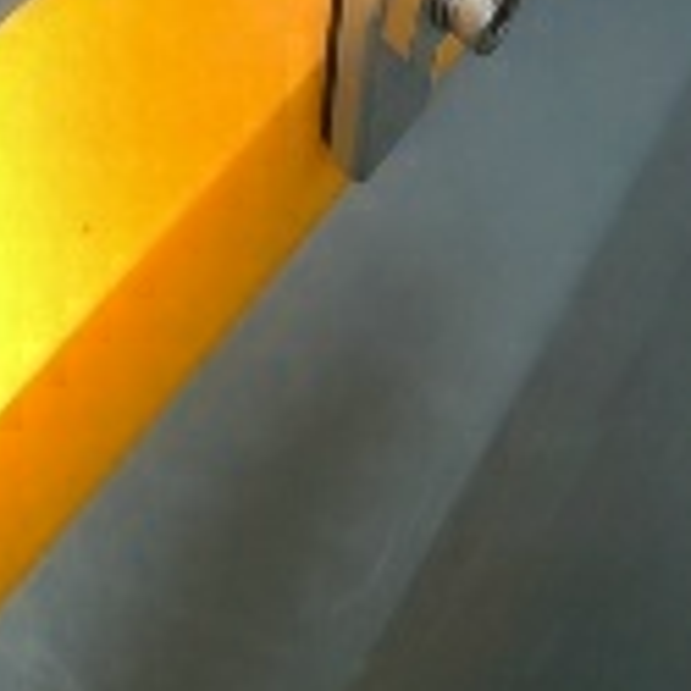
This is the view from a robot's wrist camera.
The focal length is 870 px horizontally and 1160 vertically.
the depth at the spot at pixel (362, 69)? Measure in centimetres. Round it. 13 centimetres
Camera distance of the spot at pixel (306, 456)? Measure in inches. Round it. 11 inches
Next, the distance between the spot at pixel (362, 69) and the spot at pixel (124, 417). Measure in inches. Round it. 2 inches
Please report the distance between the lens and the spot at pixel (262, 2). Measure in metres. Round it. 0.14 metres
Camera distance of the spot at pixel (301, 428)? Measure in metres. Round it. 0.29 metres
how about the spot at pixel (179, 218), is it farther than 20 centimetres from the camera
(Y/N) N
